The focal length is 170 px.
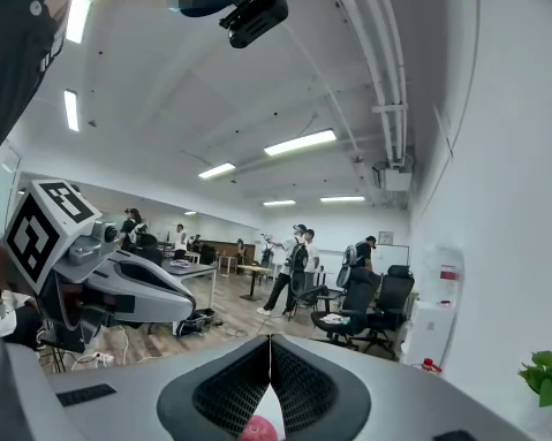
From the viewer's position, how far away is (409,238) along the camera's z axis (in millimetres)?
4335

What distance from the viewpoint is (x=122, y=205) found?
4447 millimetres

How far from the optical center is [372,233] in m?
4.838

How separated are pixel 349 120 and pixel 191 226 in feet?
17.208

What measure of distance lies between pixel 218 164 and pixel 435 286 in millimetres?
5258

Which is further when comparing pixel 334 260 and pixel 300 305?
pixel 334 260

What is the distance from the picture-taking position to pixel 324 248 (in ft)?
16.725

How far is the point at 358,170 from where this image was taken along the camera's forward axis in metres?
3.997

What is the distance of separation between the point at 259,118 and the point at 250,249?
3418mm

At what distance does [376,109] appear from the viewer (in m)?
1.621

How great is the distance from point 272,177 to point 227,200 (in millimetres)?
1586

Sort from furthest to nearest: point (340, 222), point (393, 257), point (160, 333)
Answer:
point (340, 222) > point (393, 257) > point (160, 333)

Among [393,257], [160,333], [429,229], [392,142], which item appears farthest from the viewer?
[393,257]

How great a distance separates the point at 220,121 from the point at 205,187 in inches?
90.08

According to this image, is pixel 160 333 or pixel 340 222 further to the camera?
pixel 340 222

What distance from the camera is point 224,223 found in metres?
5.327

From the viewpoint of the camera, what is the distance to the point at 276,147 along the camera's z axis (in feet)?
9.249

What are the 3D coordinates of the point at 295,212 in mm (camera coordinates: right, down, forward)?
(619, -262, 5484)

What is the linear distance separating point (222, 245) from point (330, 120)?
441.4 cm

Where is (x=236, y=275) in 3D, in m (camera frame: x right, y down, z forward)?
(-1.321, 1.829, 5.490)

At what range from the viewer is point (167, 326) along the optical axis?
175.2 cm

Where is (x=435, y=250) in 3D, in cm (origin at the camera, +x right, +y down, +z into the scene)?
(122.6, 18.8, 103.9)

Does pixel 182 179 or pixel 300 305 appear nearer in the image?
pixel 300 305
